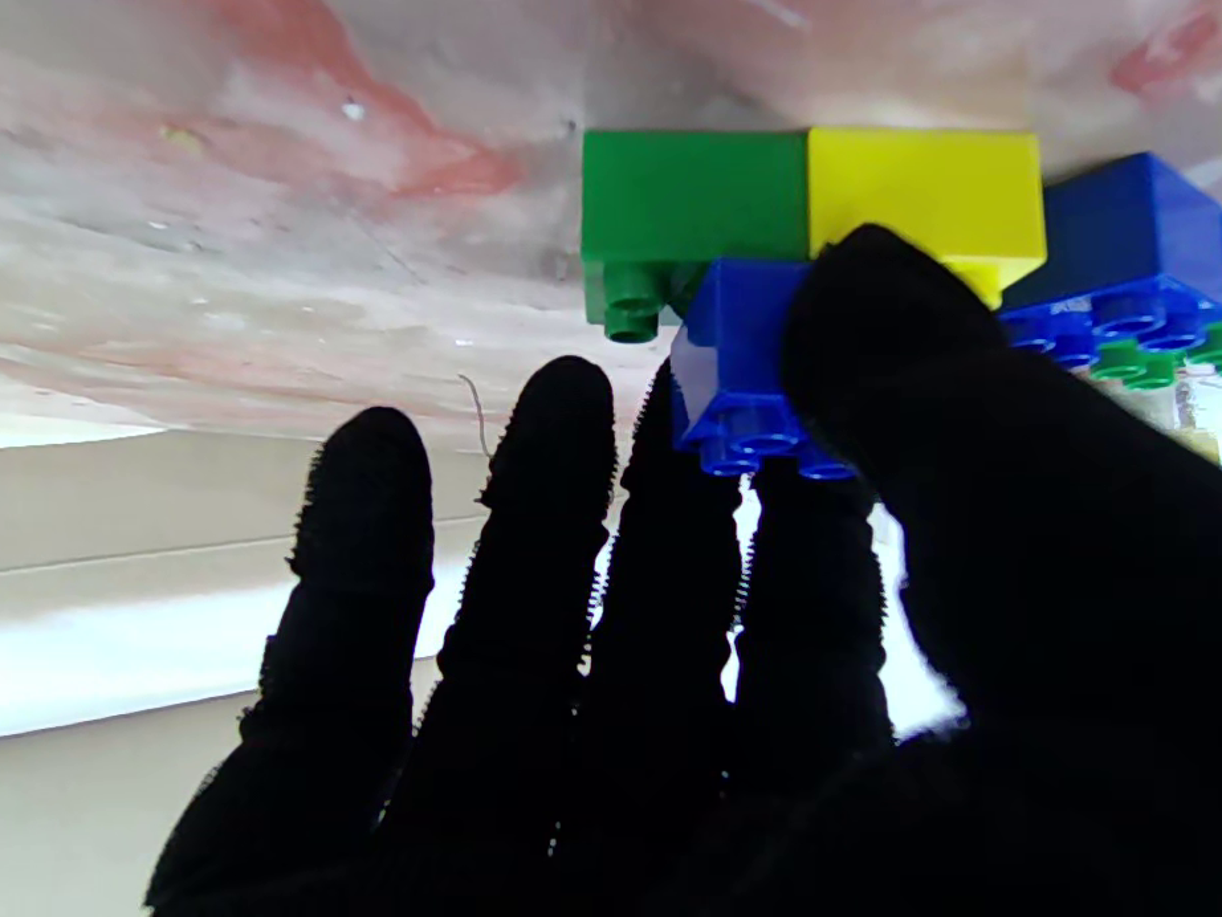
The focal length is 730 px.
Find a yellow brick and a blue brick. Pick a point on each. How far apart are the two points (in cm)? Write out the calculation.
Yellow brick: pixel (943, 186), depth ~ 10.3 cm
Blue brick: pixel (736, 424), depth ~ 10.2 cm
Offset in the image plane ~ 4.5 cm
Depth offset = 10.3 - 10.2 = 0.1 cm
Straight-line distance = sqrt(offset in the image plane**2 + depth offset**2) = sqrt(4.5**2 + 0.1**2) = 4.5 cm
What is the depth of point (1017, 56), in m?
0.086
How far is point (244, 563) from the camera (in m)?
0.382
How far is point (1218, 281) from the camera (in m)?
0.117
